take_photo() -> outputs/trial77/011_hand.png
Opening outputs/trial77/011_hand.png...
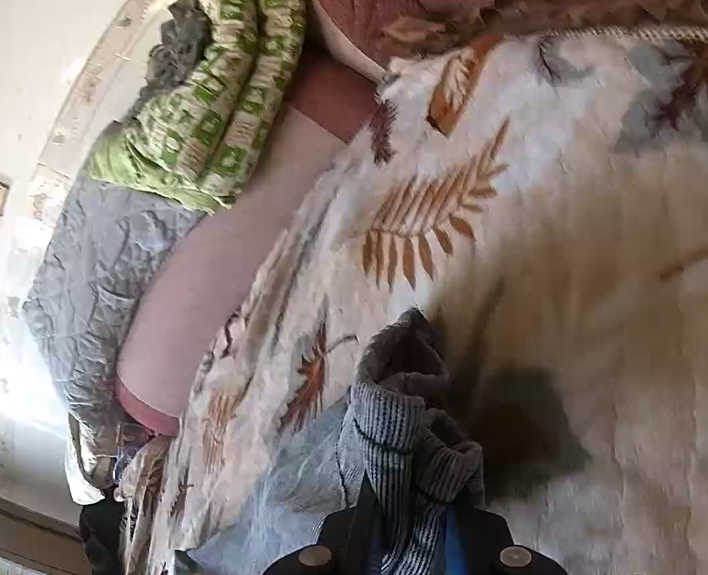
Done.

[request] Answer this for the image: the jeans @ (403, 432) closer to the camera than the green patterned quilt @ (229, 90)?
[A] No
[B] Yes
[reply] [B]
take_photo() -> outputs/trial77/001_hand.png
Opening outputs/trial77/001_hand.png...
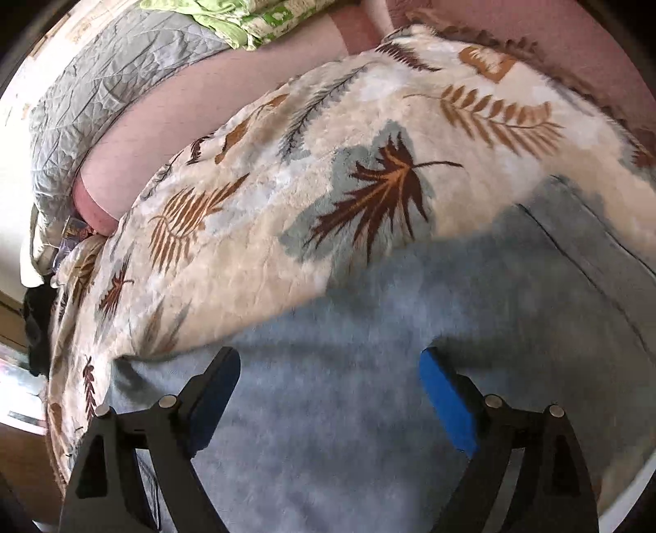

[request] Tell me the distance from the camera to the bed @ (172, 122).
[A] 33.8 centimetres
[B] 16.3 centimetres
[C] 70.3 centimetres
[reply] [A]
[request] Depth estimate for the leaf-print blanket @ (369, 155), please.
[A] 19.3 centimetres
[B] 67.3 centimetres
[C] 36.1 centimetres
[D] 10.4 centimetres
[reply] [A]
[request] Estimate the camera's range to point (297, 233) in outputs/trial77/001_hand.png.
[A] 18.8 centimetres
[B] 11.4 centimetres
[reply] [A]
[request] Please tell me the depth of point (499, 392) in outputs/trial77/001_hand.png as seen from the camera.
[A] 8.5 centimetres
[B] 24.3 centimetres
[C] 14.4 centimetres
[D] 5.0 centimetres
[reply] [A]
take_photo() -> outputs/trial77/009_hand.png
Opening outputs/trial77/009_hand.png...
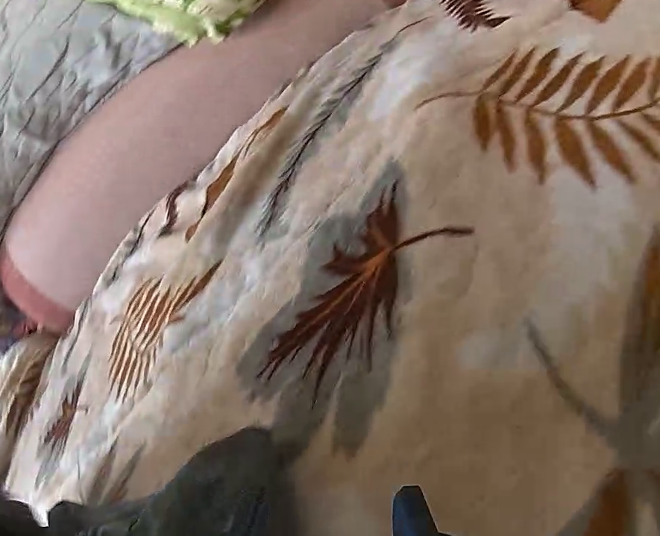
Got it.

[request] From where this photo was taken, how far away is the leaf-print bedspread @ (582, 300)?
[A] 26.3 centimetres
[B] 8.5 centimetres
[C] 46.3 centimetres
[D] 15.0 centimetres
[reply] [D]
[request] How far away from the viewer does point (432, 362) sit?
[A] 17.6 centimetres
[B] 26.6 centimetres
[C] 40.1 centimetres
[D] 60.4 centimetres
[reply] [A]
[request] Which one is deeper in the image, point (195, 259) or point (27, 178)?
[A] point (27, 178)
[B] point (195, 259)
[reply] [A]
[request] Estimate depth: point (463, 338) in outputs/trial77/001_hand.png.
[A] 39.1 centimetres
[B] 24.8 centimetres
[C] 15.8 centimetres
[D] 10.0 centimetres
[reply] [D]
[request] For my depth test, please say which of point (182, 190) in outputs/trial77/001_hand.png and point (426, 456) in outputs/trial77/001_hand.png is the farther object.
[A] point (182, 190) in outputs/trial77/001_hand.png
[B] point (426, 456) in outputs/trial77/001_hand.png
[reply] [A]
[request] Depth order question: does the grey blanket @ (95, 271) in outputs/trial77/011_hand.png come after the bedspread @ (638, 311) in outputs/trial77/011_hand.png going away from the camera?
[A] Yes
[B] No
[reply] [A]
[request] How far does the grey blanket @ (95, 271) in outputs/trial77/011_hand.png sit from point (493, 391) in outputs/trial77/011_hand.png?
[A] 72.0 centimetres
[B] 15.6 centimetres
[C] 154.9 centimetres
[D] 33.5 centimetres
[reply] [A]
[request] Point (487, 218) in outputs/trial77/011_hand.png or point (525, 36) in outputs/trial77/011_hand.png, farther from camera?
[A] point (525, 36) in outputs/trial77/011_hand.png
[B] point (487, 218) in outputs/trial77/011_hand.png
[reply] [A]
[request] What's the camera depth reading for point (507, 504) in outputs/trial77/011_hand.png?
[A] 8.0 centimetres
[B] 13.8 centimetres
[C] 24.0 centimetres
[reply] [B]
